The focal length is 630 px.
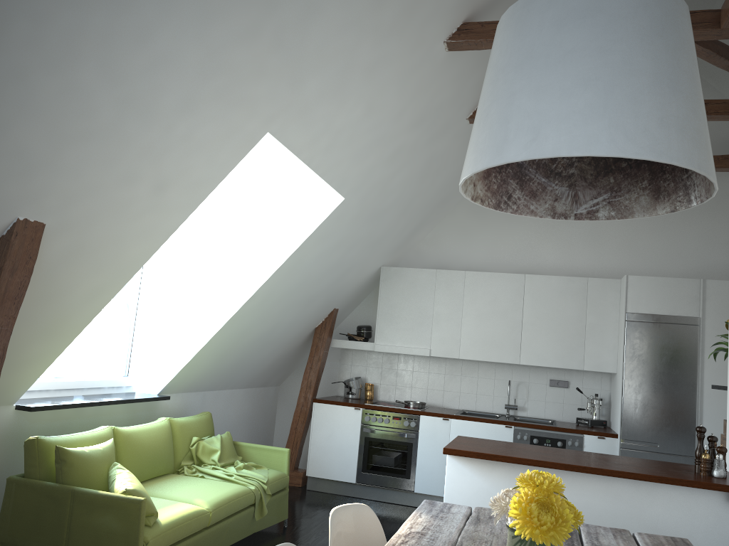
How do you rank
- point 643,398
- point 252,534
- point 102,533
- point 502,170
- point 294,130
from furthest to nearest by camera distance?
point 643,398, point 252,534, point 294,130, point 102,533, point 502,170

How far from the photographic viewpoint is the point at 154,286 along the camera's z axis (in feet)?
16.9

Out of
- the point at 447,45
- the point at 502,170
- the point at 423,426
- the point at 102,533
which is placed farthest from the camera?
the point at 423,426

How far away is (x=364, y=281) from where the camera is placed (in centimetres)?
673

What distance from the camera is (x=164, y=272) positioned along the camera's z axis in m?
5.15

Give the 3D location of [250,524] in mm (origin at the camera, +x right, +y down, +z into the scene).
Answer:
(-805, 1785, 4478)

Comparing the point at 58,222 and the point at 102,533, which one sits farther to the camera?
the point at 102,533

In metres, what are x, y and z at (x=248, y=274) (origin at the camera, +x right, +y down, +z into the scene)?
(-0.91, 0.01, 4.95)

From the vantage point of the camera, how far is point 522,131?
160cm

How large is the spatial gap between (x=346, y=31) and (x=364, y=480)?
4402 mm

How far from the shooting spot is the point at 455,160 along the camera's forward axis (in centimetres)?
598

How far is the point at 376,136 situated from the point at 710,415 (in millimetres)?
3802

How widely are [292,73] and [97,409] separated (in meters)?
2.69

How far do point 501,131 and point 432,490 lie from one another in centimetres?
501

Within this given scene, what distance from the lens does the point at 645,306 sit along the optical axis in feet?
18.9

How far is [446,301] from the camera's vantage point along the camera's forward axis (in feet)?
21.4

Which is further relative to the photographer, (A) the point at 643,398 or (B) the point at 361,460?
(B) the point at 361,460

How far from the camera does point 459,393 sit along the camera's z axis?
681 centimetres

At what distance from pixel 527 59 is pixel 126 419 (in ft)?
13.3

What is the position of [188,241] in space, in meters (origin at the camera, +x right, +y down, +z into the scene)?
(-1.43, -0.26, 5.13)

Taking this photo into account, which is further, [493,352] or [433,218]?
[433,218]

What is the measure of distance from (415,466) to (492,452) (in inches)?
97.4

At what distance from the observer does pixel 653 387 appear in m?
5.61
